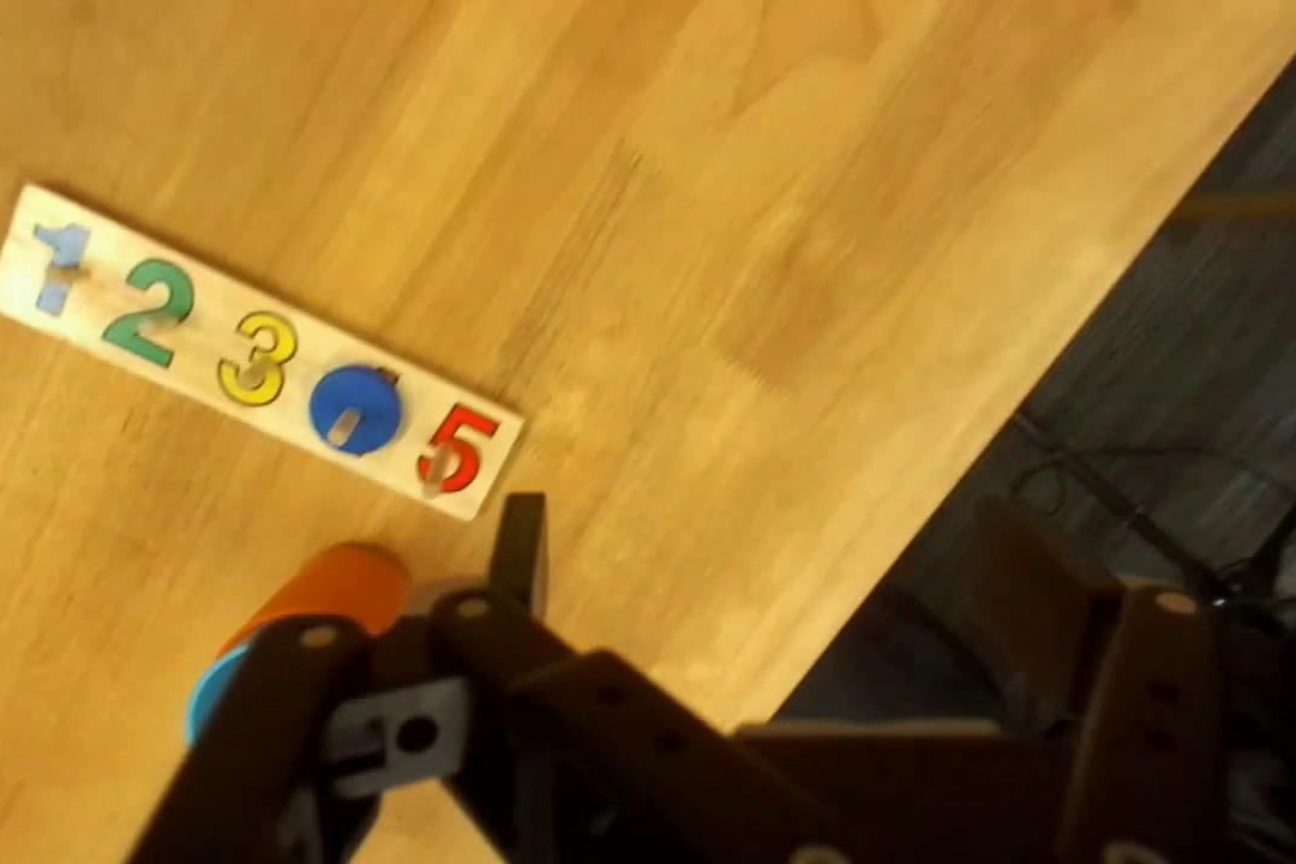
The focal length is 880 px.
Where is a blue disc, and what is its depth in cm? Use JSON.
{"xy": [355, 409], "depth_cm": 36.6}
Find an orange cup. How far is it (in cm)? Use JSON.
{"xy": [343, 587], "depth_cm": 35.6}
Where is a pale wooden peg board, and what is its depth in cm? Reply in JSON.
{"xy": [253, 353], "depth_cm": 36.7}
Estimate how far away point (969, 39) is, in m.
0.357
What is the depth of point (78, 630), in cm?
41.0
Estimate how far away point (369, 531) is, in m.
0.405
